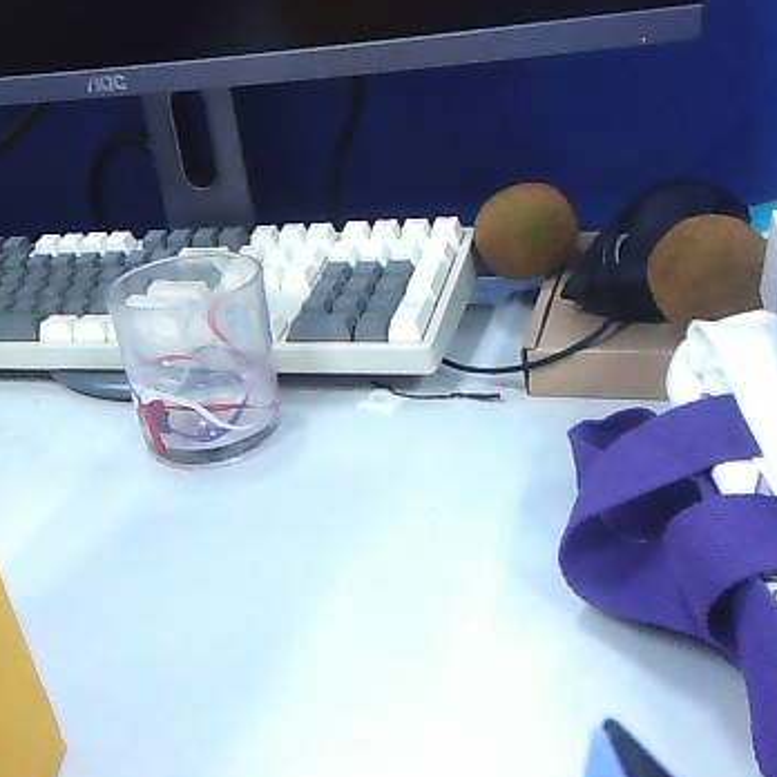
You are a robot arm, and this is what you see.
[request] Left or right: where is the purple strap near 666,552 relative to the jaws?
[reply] right
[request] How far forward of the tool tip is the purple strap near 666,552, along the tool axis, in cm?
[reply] 19.2 cm
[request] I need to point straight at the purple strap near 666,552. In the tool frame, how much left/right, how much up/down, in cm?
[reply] right: 12.8 cm; down: 15.4 cm
